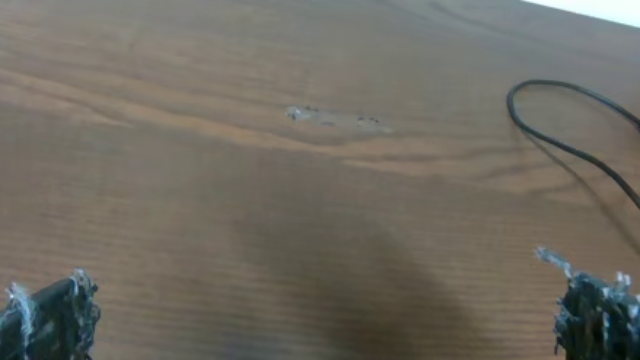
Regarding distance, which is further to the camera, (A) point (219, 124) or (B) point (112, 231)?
(A) point (219, 124)

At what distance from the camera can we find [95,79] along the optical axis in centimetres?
32.6

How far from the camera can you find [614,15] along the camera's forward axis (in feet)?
1.98

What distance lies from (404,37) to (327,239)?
26.3 centimetres

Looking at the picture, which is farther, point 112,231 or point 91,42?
point 91,42

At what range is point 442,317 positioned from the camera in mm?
266

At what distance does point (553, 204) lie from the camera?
0.35 meters

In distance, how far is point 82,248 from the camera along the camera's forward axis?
0.24 m

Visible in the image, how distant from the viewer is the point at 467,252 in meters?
0.30

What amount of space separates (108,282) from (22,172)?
8.9cm

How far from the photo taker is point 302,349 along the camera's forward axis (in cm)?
23.6

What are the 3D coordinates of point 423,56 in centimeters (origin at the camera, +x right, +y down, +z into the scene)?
(9.8, -11.8, 44.3)

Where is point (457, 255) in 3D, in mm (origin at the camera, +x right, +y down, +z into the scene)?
(85, 47, 296)

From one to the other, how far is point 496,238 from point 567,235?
5.8 centimetres

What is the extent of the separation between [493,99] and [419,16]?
0.444 ft

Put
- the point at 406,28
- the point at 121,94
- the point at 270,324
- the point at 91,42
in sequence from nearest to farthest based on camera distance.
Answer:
the point at 270,324, the point at 121,94, the point at 91,42, the point at 406,28

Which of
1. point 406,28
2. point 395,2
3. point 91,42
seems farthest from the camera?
point 395,2

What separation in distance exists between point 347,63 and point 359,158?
0.11m

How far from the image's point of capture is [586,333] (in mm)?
84

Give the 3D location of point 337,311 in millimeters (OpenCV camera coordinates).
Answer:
(9, 69, 253)

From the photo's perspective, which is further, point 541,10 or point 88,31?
point 541,10

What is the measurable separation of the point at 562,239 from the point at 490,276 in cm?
7.1

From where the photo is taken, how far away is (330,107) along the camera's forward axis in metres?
0.36
